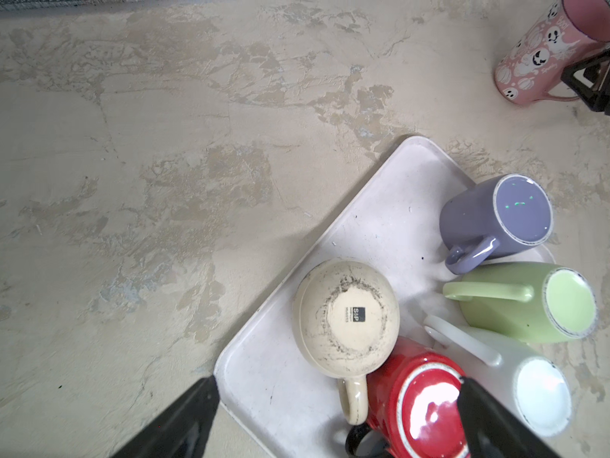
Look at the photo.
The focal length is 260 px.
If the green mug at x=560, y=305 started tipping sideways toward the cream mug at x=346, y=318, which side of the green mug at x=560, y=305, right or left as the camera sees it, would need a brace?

left

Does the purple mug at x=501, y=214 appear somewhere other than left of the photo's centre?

yes

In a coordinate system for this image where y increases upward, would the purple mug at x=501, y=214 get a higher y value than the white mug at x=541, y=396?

yes

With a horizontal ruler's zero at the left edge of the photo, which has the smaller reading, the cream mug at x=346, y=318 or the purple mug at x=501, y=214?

the cream mug

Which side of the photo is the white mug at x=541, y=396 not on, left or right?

left

